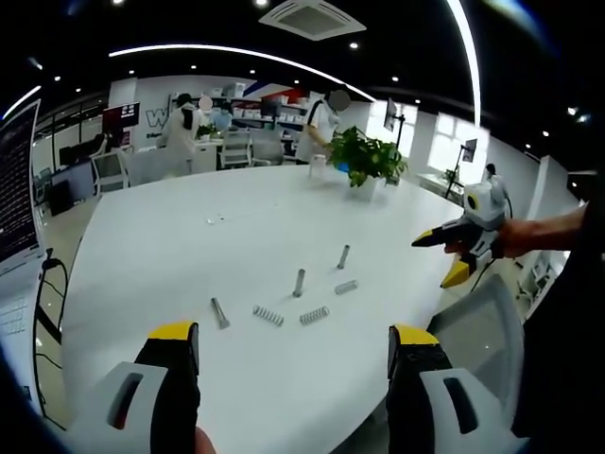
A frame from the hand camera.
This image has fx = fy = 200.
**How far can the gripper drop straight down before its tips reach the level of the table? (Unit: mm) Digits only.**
168

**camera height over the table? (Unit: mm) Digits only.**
276

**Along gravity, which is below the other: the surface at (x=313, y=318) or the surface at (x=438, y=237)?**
surface at (x=313, y=318)

